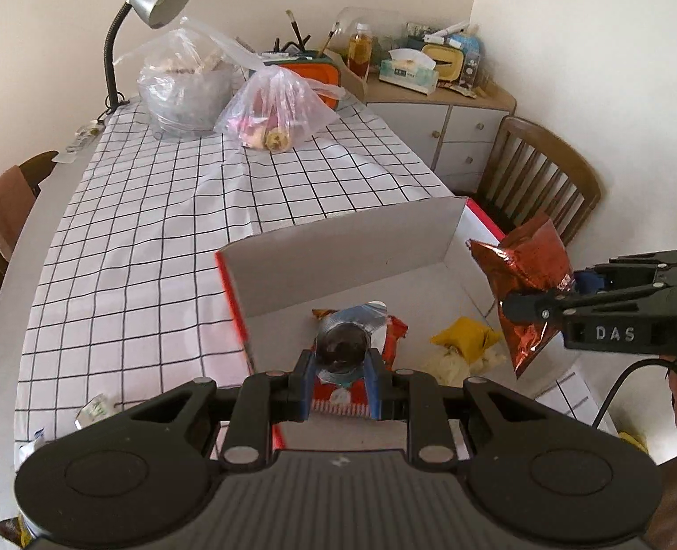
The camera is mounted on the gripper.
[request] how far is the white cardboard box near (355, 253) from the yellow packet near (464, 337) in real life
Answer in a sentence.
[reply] The real-world distance between the yellow packet near (464, 337) and the white cardboard box near (355, 253) is approximately 14.0 cm.
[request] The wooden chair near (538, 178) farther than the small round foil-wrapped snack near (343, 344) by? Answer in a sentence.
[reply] The depth of the wooden chair near (538, 178) exceeds that of the small round foil-wrapped snack near (343, 344) by 76.7 cm.
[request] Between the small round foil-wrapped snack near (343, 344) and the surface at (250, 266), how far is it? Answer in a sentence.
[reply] In the real scene, the surface at (250, 266) and the small round foil-wrapped snack near (343, 344) are separated by 16.9 cm, point to point.
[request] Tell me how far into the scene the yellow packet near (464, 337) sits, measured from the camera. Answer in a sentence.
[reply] From where the picture was taken, the yellow packet near (464, 337) is about 27.6 cm away.
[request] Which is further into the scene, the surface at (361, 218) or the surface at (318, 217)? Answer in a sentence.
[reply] For the surface at (361, 218) versus the surface at (318, 217), the deeper object is the surface at (318, 217).
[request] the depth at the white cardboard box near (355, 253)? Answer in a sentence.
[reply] The white cardboard box near (355, 253) has a depth from the camera of 34.4 cm.
